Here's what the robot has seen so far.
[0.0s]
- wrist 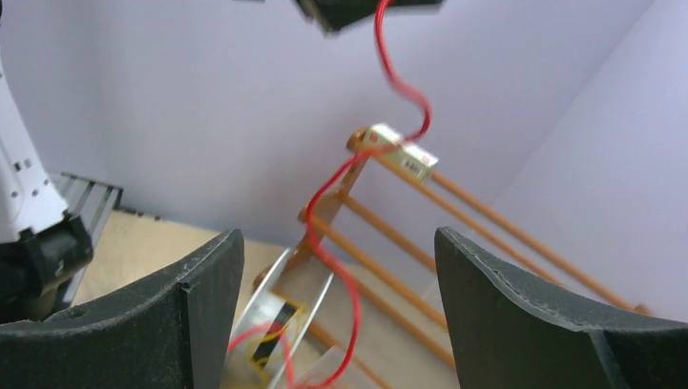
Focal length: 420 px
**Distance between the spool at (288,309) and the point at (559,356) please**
Around 46.3 centimeters.

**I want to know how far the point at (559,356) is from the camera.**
Around 6.4 centimeters.

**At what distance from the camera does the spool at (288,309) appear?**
Around 50.1 centimeters.

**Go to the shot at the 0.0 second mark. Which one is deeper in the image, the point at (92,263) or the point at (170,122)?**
The point at (170,122).

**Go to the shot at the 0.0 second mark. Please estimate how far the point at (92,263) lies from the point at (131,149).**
Around 21.2 centimeters.

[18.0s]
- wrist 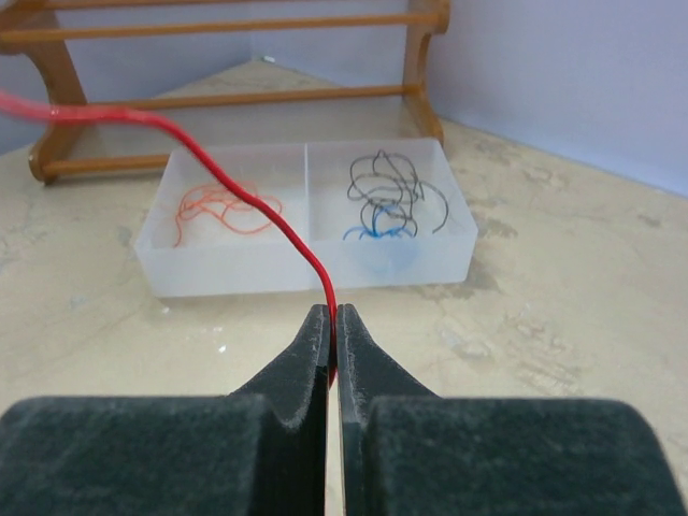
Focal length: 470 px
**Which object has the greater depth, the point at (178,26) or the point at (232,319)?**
The point at (178,26).

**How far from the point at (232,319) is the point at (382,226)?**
Around 17.8 centimeters.

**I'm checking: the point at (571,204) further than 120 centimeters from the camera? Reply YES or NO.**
NO.

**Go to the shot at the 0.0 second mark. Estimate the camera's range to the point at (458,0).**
Around 67.1 centimeters.

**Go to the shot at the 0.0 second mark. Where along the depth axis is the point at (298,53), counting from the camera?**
Around 67.5 centimeters.

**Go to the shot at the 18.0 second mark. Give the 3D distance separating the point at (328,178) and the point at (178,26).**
Around 22.4 centimeters.

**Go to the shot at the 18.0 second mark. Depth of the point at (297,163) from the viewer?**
Around 52.7 centimeters.

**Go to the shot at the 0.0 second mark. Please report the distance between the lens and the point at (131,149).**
Around 71.2 centimeters.

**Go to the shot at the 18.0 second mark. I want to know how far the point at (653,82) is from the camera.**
Around 51.9 centimeters.

